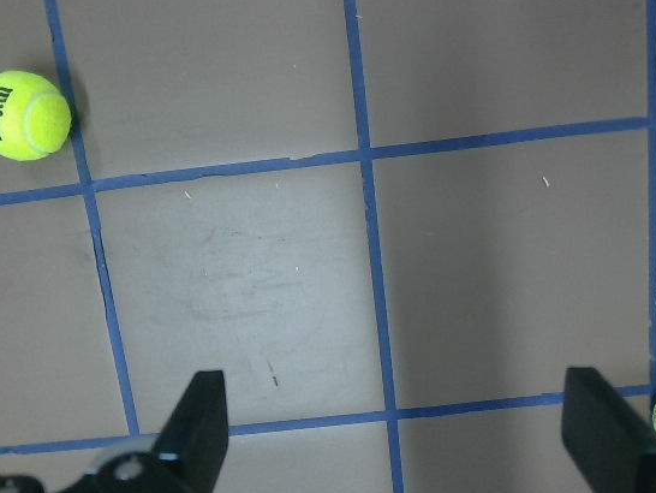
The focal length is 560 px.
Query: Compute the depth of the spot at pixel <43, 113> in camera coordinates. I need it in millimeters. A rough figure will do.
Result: 430 millimetres
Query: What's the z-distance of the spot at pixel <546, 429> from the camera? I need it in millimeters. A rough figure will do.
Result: 510 millimetres
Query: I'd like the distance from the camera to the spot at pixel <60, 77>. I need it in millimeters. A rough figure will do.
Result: 470 millimetres
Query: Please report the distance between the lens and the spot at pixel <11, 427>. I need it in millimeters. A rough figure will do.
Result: 538 millimetres
